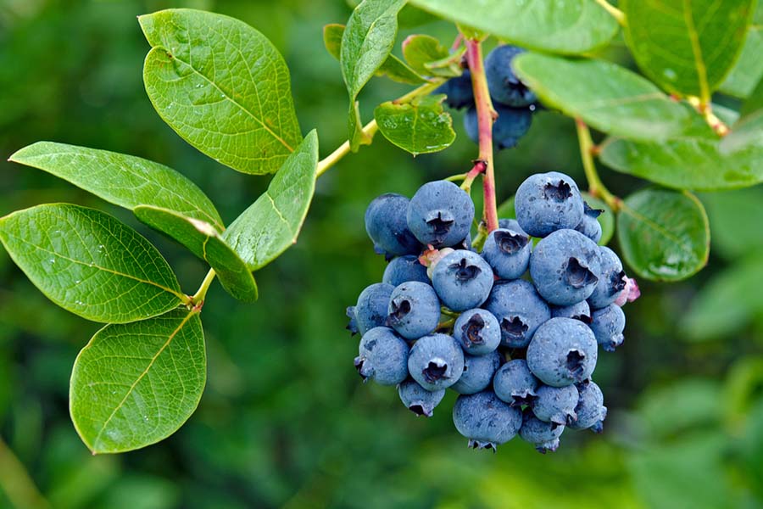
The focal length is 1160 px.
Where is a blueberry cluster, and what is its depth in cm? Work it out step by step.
Position in the image: (492, 310)
Endpoints: (368, 233), (594, 366)
Apparent size = sqrt((594 - 368)^2 + (366 - 233)^2) = 262 px
Real size ≈ 5.1 cm
Distance = focal length * real size / apparent size = 1160 * 5.1 / 262 = 22.6 cm
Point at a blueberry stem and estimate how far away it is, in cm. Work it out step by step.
Position in the image: (483, 128)
Endpoints: (475, 40), (493, 228)
Apparent size = sqrt((493 - 475)^2 + (228 - 40)^2) = 189 px
Real size ≈ 4.0 cm
Distance = focal length * real size / apparent size = 1160 * 4.0 / 189 = 24.6 cm
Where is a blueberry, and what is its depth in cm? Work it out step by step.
Position in the image: (565, 267)
Endpoints: (559, 304), (571, 230)
Apparent size = sqrt((571 - 559)^2 + (304 - 230)^2) = 75 px
Real size ≈ 1.4 cm
Distance = focal length * real size / apparent size = 1160 * 1.4 / 75 = 21.7 cm
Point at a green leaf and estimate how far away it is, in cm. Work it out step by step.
Position in the image: (120, 179)
Endpoints: (19, 150), (219, 215)
Apparent size = sqrt((219 - 19)^2 + (215 - 150)^2) = 210 px
Real size ≈ 4.1 cm
Distance = focal length * real size / apparent size = 1160 * 4.1 / 210 = 22.6 cm
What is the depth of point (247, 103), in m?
0.25
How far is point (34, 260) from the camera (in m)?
0.22
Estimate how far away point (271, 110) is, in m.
0.25
